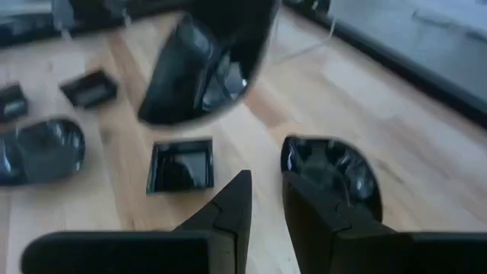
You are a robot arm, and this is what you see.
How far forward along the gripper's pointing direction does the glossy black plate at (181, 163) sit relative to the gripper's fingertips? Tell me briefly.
136 millimetres more.
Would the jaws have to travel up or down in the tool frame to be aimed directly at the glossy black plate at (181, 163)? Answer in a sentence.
It's down in the gripper's frame.
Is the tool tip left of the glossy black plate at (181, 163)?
No.
